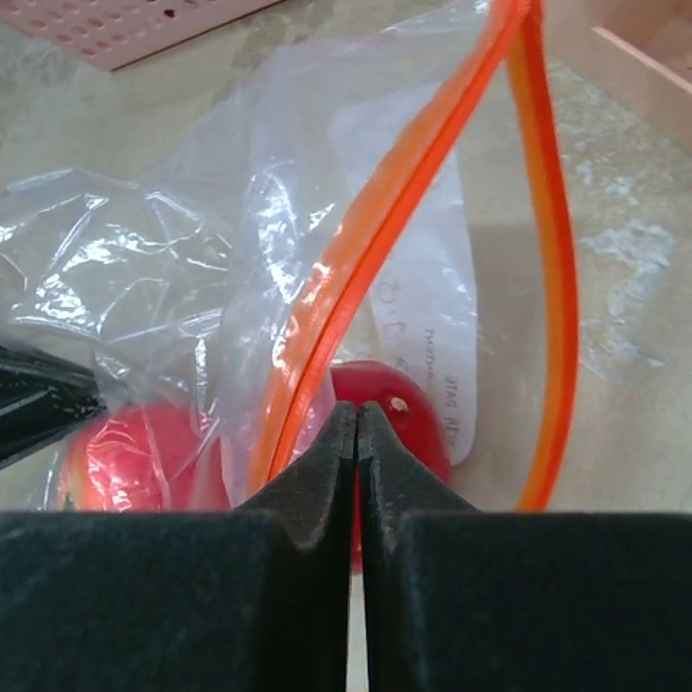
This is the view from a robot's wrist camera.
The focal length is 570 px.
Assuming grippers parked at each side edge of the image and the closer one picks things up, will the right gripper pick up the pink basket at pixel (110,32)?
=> no
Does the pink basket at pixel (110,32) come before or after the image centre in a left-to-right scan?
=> before
